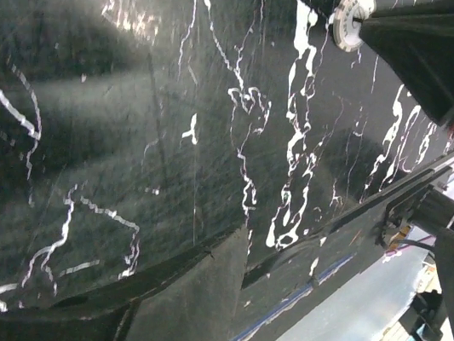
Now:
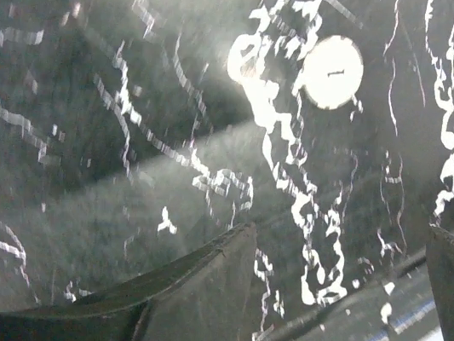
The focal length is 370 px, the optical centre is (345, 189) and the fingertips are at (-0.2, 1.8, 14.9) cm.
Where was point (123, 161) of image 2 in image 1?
[179, 48]
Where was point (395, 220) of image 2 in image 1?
[347, 173]
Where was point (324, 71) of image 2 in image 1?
[352, 14]
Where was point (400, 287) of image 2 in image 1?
[328, 242]
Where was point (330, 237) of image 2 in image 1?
[304, 179]
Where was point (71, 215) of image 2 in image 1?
[108, 99]
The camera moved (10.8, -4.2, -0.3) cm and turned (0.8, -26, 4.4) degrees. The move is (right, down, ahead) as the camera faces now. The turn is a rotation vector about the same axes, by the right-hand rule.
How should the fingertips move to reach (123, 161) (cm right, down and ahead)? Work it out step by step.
Match in image 1: (179, 48)
Lens distortion: small
Without the rotation = (179, 48) rotated by (-0.8, 26, -4.4) degrees = (348, 72)
Parallax in x = 348 − 123 = 225 px
Pixels from centre = 348 − 345 = 3 px
Depth = (focal length × move right − pixels from centre × move ahead) ÷ parallax = (370 × 10.8 − 3 × (-0.3)) ÷ 225 = (3996 − (-0.9)) ÷ 225 = 3996.9 ÷ 225 = 17.8 cm
Right of the camera = (x − centre x) × depth ÷ focal length = (123 − 345) × 17.8 ÷ 370 = -10.7 cm
Down from the camera = (y − centre y) × depth ÷ focal length = (161 − 189) × 17.8 ÷ 370 = -1.3 cm
From the fingertips = (right, down, depth) − fingertips = (-10.7, -1.3, 17.8) − (-0.2, 1.8, 14.9) = (-10.5, -3.1, 2.9) cm
Between the fingers? no
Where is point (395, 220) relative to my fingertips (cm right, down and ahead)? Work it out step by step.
Match in image 1: (347, 173)
Lens distortion: small
Without the rotation = (347, 173) rotated by (-0.8, 26, -4.4) degrees = (526, 170)
Parallax in x = 526 − 395 = 131 px
Pixels from centre = 526 − 345 = 181 px
Depth = (focal length × move right − pixels from centre × move ahead) ÷ parallax = (370 × 10.8 − 181 × (-0.3)) ÷ 131 = (3996 − (-54.3)) ÷ 131 = 4050.3 ÷ 131 = 30.9 cm
Right of the camera = (x − centre x) × depth ÷ focal length = (395 − 345) × 30.9 ÷ 370 = 4.2 cm
Down from the camera = (y − centre y) × depth ÷ focal length = (220 − 189) × 30.9 ÷ 370 = 2.6 cm
From the fingertips = (right, down, depth) − fingertips = (4.2, 2.6, 30.9) − (-0.2, 1.8, 14.9) = (4.4, 0.8, 16.0) cm
Between the fingers? no
